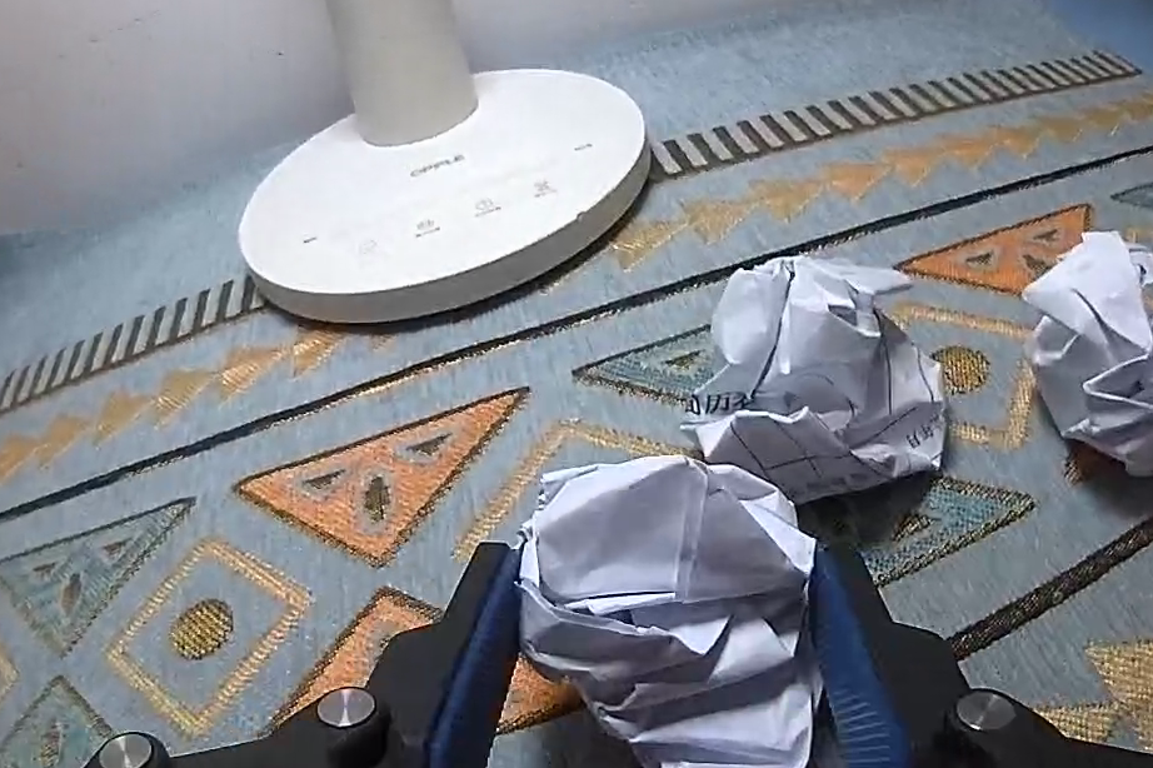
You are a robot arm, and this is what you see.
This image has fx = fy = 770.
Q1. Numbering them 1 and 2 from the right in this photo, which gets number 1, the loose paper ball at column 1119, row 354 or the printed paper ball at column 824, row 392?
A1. the loose paper ball

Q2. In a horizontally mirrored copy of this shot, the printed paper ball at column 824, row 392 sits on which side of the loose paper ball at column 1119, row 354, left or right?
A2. right

